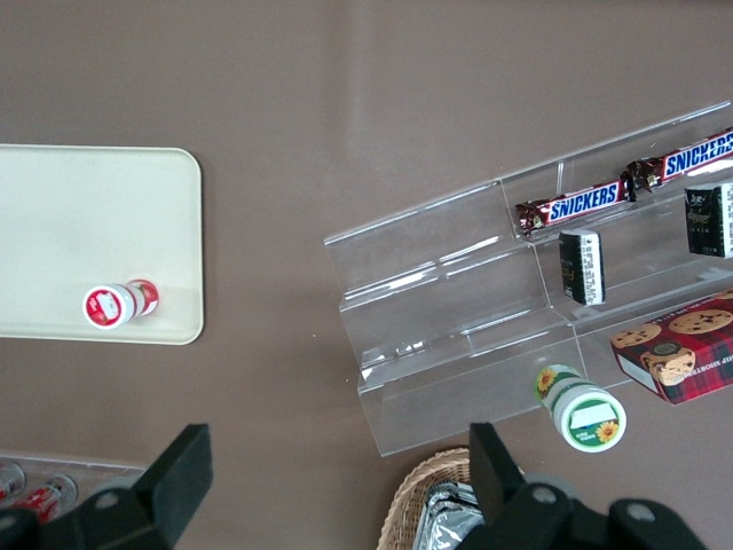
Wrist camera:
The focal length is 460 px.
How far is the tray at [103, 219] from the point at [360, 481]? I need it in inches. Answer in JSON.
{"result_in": 19.4}

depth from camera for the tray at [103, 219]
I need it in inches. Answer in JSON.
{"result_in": 23.8}

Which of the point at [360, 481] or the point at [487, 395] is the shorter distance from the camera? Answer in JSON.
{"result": "point at [487, 395]"}

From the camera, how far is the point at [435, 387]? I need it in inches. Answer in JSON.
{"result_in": 22.0}

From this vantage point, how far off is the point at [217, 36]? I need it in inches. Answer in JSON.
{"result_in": 22.1}

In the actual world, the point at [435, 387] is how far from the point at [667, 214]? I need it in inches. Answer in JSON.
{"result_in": 13.8}

